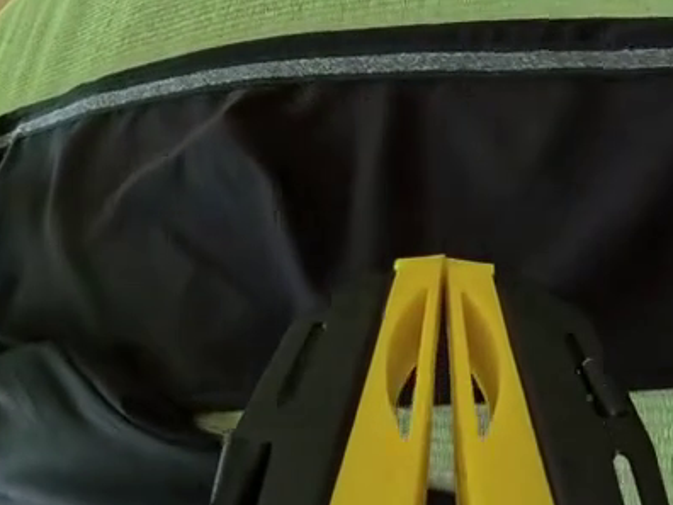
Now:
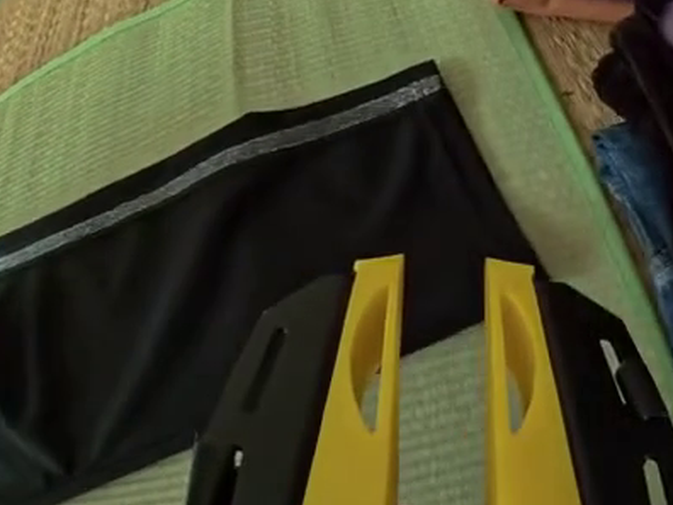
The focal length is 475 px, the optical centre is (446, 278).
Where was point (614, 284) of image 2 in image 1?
out of view
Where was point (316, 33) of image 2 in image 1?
out of view
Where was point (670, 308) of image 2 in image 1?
out of view
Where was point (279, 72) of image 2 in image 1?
out of view
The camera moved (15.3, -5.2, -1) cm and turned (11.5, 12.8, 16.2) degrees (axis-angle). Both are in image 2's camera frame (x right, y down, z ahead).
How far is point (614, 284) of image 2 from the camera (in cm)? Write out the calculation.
In image 1: out of view, so can't triangulate
Depth ≈ 21.6 cm
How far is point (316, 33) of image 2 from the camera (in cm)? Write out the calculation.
In image 1: out of view, so can't triangulate
Depth ≈ 28.4 cm
